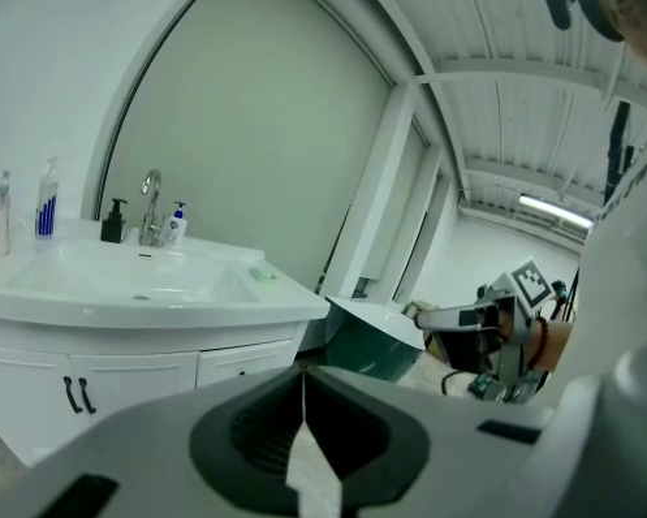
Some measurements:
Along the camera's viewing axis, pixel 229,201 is 3.1 ft out.
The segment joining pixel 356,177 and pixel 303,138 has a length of 1.9 ft.
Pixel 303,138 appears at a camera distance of 3.6 ft.
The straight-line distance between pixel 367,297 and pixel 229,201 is 6.7 ft.
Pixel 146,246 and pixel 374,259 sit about 6.6 ft from each other.
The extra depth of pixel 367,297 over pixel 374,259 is 1.1 ft.
